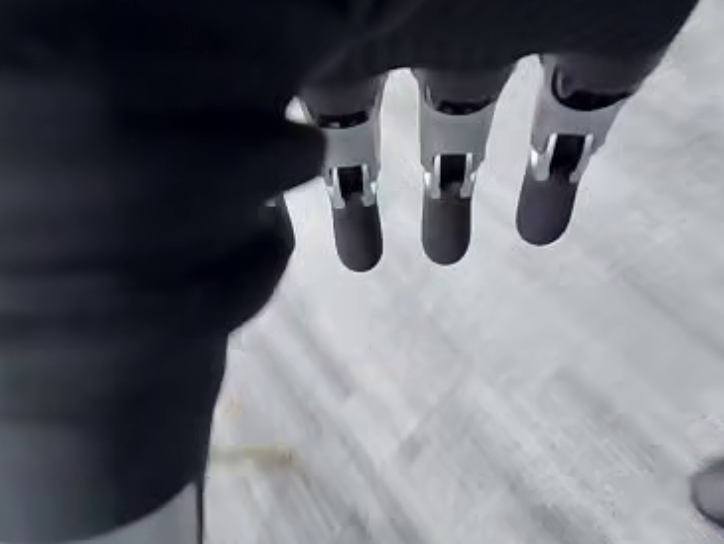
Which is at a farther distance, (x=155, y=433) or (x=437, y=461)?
(x=437, y=461)

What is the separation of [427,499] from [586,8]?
0.662 metres

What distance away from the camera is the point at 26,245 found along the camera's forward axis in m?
0.048

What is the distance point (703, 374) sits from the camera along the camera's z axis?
1.809 feet

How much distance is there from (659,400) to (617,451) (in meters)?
0.059

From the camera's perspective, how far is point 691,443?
54.0 cm

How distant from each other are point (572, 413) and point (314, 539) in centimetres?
36.0

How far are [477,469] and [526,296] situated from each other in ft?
0.621

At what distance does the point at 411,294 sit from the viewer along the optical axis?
75.4 centimetres

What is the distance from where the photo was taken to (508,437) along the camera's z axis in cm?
63.5

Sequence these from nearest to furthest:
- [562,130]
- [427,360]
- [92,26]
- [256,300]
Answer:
[92,26], [256,300], [562,130], [427,360]

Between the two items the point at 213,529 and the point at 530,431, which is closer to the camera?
the point at 530,431

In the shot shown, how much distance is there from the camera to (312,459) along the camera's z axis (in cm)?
78.5

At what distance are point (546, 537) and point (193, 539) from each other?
1.945ft

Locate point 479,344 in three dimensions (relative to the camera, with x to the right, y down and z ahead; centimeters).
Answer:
(12.8, 8.0, 68.5)

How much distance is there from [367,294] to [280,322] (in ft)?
0.504

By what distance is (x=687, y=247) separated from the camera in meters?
0.591

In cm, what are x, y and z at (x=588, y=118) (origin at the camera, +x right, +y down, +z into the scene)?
(4.5, -3.0, 13.2)

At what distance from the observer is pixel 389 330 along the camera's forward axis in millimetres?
760

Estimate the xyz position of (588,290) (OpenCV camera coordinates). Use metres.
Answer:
(0.223, 0.020, 0.630)

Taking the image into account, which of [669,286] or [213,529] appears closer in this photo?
[669,286]

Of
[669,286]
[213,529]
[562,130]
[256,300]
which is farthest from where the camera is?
[213,529]

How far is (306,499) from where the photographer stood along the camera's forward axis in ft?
2.546
